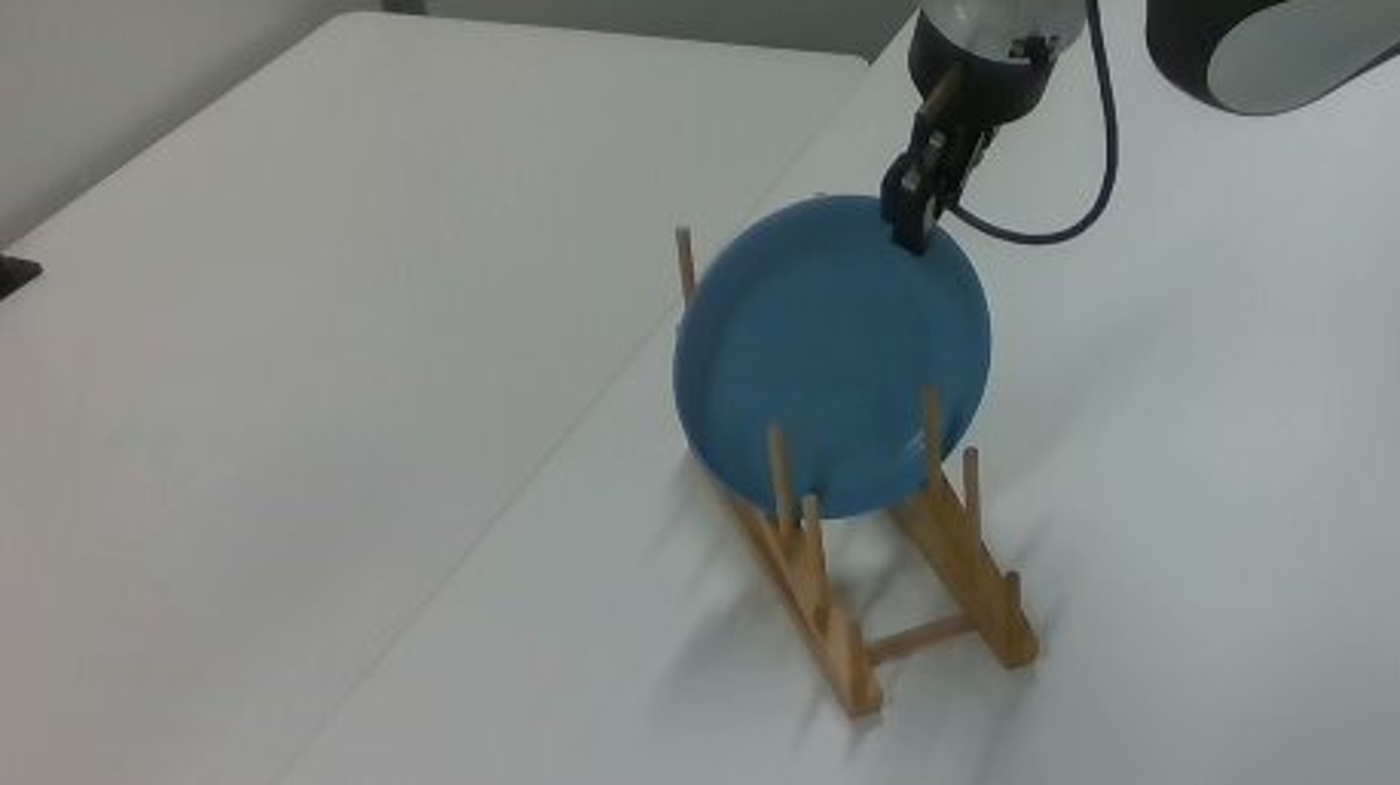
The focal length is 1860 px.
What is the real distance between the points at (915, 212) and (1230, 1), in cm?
25.2
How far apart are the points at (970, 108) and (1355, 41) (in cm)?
22.0
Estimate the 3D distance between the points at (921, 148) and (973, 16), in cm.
10.0
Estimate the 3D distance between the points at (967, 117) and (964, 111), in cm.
0.4
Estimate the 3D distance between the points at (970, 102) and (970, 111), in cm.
0.7
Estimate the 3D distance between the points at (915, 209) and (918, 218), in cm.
1.1
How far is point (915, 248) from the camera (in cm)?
106.7
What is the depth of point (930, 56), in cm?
93.6
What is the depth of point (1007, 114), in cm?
95.2
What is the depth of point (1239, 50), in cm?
78.2
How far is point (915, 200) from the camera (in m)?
0.970
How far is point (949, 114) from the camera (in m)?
0.954
